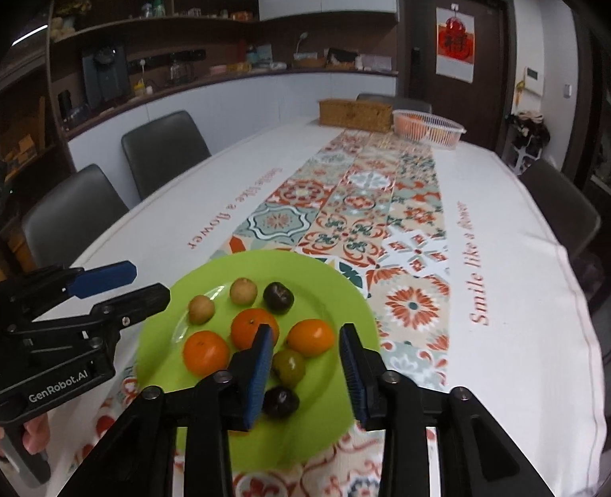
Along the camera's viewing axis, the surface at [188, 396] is 0.064 meters out.
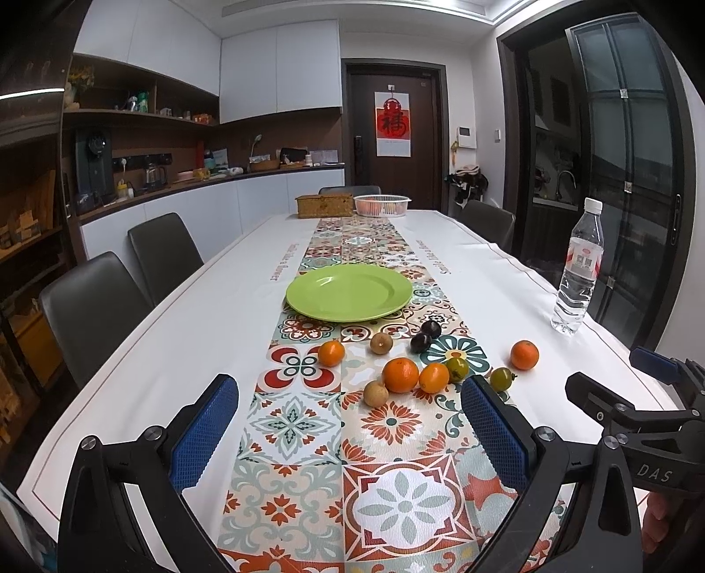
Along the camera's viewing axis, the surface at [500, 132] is 1.615 meters out.
